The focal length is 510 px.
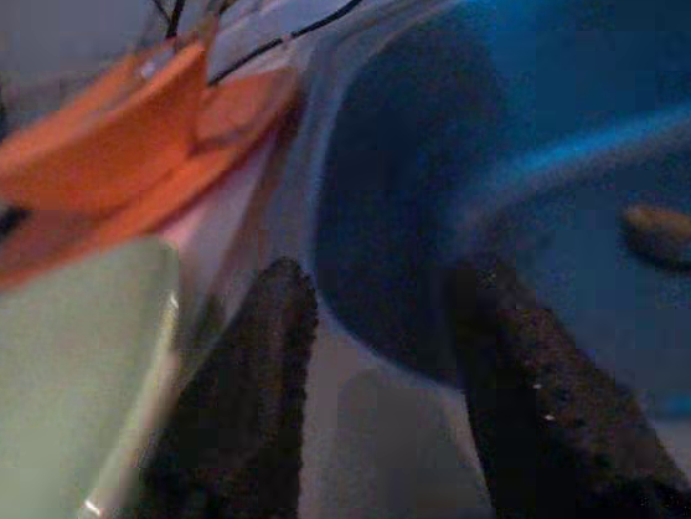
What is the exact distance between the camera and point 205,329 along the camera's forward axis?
0.587ft

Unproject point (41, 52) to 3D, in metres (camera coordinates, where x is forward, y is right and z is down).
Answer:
(0.491, -0.305, -0.207)

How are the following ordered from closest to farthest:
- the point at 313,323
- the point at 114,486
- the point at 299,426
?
the point at 299,426
the point at 313,323
the point at 114,486

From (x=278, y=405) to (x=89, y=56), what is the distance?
535mm

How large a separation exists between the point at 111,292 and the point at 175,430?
16.2 centimetres

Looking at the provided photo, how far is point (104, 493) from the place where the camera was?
0.12 meters

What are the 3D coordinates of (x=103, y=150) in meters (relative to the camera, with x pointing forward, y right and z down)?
(0.251, -0.123, -0.055)

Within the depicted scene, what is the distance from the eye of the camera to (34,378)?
8.15 inches

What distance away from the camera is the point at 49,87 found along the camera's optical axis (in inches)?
20.37

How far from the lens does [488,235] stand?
38.0 cm

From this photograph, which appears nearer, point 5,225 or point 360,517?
point 360,517

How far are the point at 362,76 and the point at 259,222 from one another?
0.476 feet

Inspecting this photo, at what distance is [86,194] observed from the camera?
0.896 ft

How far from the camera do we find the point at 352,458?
0.371 ft

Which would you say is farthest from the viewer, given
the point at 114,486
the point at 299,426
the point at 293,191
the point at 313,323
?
the point at 293,191

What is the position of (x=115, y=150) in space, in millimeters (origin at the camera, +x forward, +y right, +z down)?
(256, -119, -56)

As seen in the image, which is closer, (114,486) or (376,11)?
(114,486)

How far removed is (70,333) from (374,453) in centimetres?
15.7

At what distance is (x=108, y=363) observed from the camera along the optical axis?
174 millimetres

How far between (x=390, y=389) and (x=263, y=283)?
0.05 m

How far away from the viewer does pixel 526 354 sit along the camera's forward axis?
0.224 ft

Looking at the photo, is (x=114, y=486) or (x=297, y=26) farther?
(x=297, y=26)

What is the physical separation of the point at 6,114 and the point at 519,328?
0.64 m
